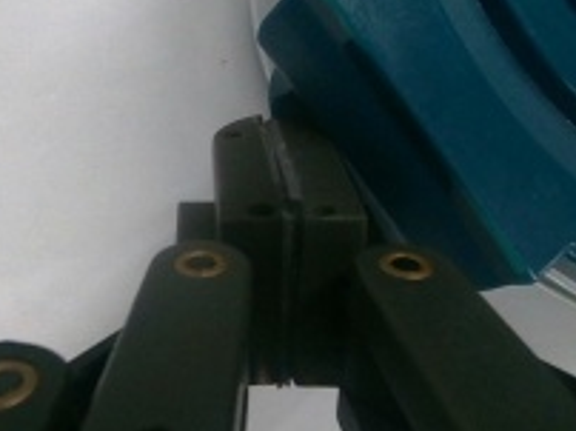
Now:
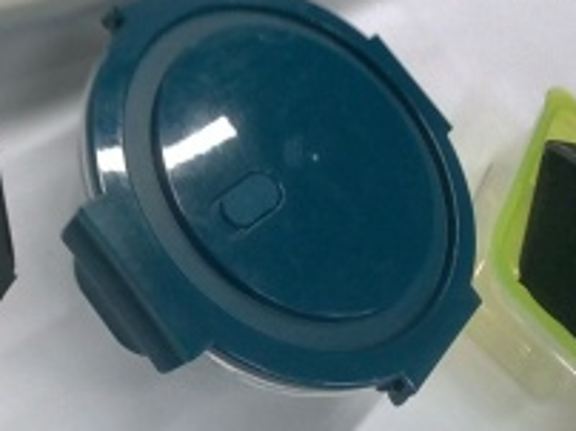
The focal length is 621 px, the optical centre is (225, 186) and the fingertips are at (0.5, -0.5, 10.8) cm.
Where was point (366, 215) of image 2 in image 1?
out of view
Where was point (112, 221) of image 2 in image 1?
out of view
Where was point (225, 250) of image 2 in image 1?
out of view
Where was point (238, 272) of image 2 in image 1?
out of view
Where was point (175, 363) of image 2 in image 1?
[503, 279]
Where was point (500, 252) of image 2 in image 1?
out of view
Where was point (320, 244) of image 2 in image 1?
out of view
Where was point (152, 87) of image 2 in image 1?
out of view
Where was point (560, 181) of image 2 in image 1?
out of view
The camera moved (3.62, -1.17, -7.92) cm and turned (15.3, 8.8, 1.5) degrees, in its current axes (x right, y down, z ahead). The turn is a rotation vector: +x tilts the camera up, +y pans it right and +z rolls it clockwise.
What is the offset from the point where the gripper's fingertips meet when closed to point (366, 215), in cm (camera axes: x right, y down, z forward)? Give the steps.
Same point in image 1: out of view, so can't triangulate
Depth: about 20.6 cm
Right of the camera = (x - centre x) * depth / focal length = (366 - 225) * 20.6 / 621 = 4.7 cm
Down from the camera = (y - centre y) * depth / focal length = (215 - 186) * 20.6 / 621 = 1.0 cm
Offset = (right, down, depth) - fingertips = (4.7, 1.0, 20.6) - (0.5, -0.5, 10.8) = (4.2, 1.5, 9.8) cm
Between the fingers? no
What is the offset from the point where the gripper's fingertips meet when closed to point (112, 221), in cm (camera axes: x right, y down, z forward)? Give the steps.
Same point in image 1: out of view, so can't triangulate
Depth: about 16.5 cm
Right of the camera = (x - centre x) * depth / focal length = (112 - 225) * 16.5 / 621 = -3.0 cm
Down from the camera = (y - centre y) * depth / focal length = (221 - 186) * 16.5 / 621 = 0.9 cm
Offset = (right, down, depth) - fingertips = (-3.0, 0.9, 16.5) - (0.5, -0.5, 10.8) = (-3.5, 1.4, 5.7) cm
Between the fingers? no
